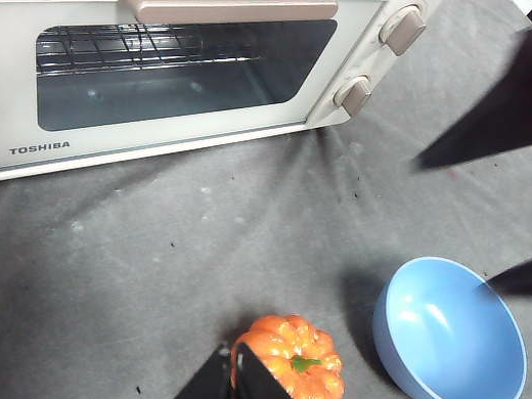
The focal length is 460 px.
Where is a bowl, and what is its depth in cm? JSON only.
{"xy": [451, 350], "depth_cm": 43.8}
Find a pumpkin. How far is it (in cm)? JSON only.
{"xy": [298, 364], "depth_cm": 31.6}
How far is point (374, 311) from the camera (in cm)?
40.6
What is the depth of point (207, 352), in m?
0.365
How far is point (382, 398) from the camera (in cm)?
40.0
